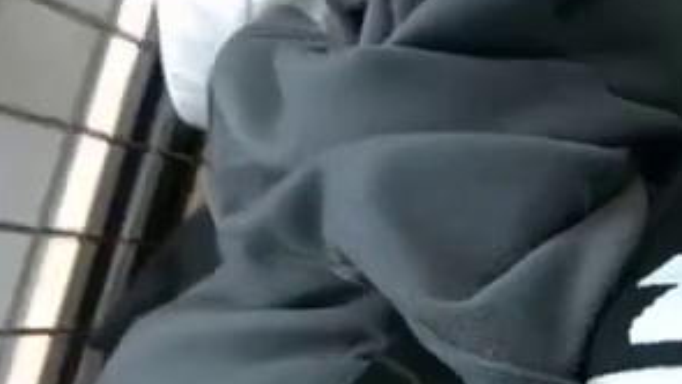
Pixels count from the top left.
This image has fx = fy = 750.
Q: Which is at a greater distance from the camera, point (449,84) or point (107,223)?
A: Point (107,223)
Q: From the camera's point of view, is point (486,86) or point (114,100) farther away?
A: Point (114,100)
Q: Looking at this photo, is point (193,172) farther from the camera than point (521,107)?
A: Yes
